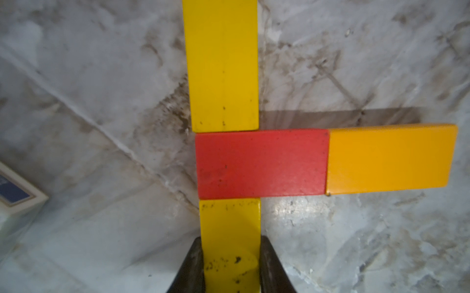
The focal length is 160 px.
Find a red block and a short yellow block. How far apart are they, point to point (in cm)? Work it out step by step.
Red block: at (268, 163), depth ≈ 7.6 cm
Short yellow block: at (230, 218), depth ≈ 8.1 cm
Gap across the image ≈ 3.1 cm
Depth gap = 8.1 - 7.6 = 0.5 cm
Distance = sqrt(gap across the image^2 + depth gap^2) = sqrt(3.1^2 + 0.5^2) = 3.1 cm
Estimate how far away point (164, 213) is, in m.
0.094
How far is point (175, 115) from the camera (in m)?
0.085
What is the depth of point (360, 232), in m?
0.100
